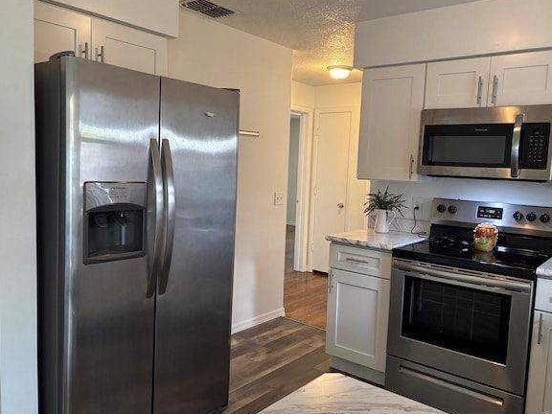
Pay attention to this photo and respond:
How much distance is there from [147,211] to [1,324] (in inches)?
27.0

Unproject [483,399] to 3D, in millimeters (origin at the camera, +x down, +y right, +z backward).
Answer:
(1030, 1113, -2438)

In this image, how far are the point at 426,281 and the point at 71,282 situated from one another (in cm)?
187

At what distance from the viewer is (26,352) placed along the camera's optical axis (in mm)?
1752

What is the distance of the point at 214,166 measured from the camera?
90.1 inches

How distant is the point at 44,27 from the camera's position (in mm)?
2174

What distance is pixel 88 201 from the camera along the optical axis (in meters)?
1.81

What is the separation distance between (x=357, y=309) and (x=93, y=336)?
1669 mm

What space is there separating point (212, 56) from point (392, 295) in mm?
2075

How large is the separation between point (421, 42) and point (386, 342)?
1.93 metres

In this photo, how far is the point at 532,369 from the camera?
229cm

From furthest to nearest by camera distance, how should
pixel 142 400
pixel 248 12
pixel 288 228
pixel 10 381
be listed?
1. pixel 288 228
2. pixel 248 12
3. pixel 142 400
4. pixel 10 381

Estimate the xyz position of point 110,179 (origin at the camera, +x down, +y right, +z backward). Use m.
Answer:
(-0.11, -0.68, -1.88)

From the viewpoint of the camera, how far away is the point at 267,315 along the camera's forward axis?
4.04m

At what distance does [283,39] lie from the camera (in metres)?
3.66

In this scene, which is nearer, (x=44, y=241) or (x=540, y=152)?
(x=44, y=241)

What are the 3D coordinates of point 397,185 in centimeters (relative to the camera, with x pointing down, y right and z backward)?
(-16, 92, -343)

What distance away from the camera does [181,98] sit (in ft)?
6.94

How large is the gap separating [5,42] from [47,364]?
127 centimetres

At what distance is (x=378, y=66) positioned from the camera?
10.4 ft

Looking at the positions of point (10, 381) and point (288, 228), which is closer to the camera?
point (10, 381)

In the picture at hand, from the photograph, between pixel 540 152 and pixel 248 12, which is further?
pixel 248 12

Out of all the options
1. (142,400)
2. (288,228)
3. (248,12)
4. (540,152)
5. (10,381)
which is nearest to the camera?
(10,381)
